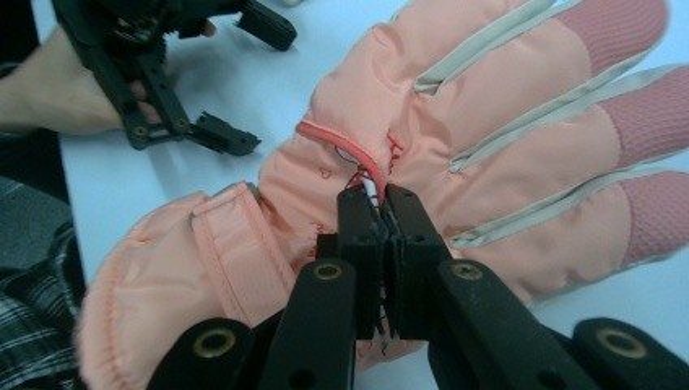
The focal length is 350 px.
Checking pixel (158, 189) against pixel (491, 303), the farther from the camera turns out to be pixel (158, 189).
Comparing how far pixel (281, 265) and pixel (28, 99) are from the camera, the farther is pixel (28, 99).
Relative to the camera, pixel (559, 319) sits at a depth of 176 millimeters.
The estimated distance from pixel (491, 303) to pixel (28, 99) is 303 millimeters.
The camera's distance to pixel (88, 143) comes out to 279 millimeters.
Pixel (228, 43) is at a depth of 292 millimeters.
A string stretched from pixel (281, 265) to pixel (158, 189) would measure 184 millimeters.
